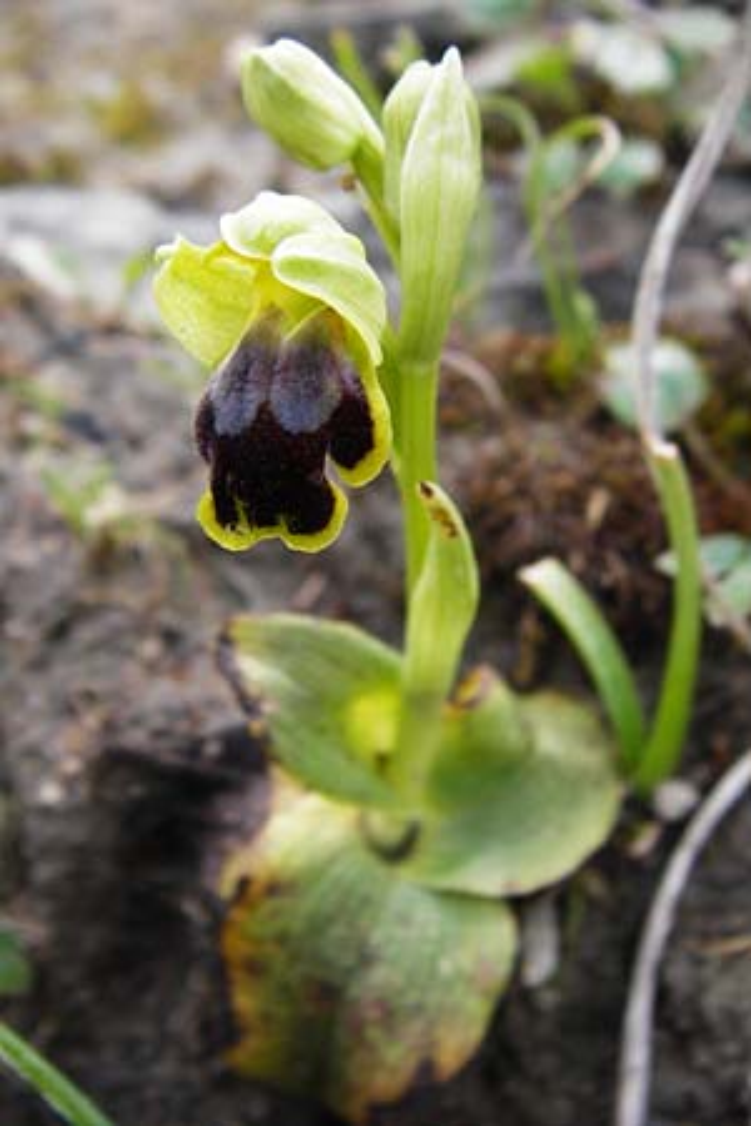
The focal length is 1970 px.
[request] Give me the depth of the basal leaf rosette seen at [376, 904]. [inches] Round it. Write numbers in words.
[reply] seven inches
[request] Determine whether the green leaf seen at [516, 794] is wider than 2 inches. Yes or no?
[reply] no
[request] distance camera the green leaf seen at [516, 794]
[inches] Round it. Write numbers in words.
[reply] seven inches
